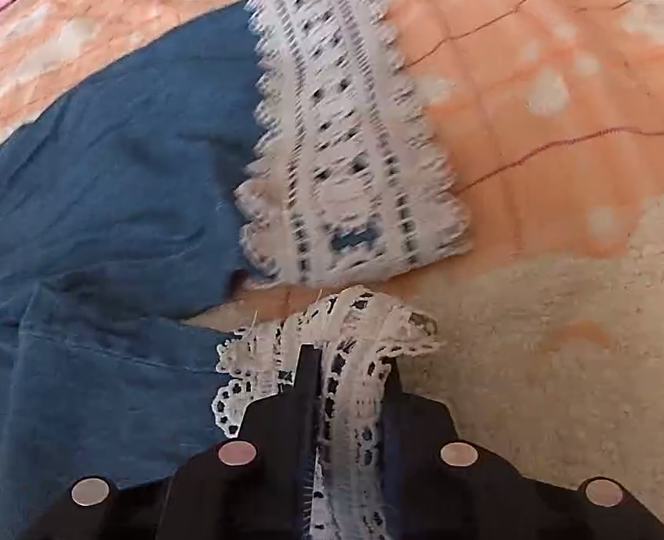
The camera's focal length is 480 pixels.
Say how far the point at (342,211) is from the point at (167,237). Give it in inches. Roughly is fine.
3 in
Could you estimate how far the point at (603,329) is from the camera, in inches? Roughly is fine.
4 in
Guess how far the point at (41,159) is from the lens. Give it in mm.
239 mm
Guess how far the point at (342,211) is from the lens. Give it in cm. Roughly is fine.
14 cm
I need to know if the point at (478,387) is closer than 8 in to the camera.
yes
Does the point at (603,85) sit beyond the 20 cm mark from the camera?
no
